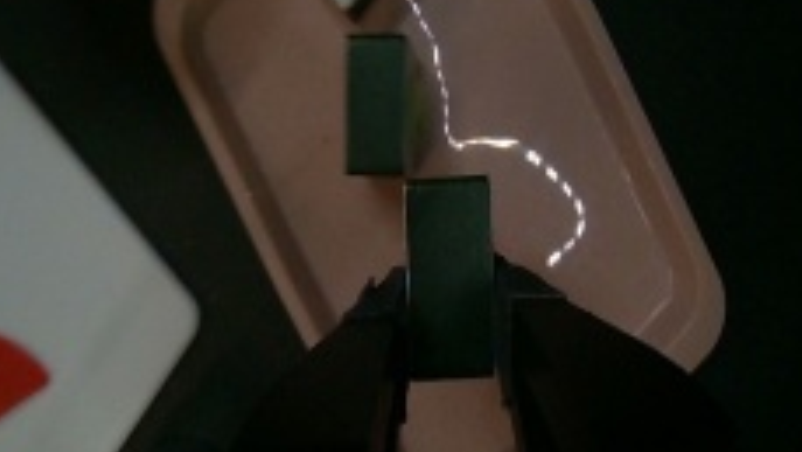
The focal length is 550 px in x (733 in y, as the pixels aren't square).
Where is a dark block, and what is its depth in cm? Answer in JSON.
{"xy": [372, 96], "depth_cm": 18.4}
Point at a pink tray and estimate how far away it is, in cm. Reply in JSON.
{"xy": [565, 96], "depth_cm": 22.0}
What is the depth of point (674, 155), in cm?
21.9
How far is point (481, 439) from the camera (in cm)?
22.8
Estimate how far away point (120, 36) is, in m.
0.23
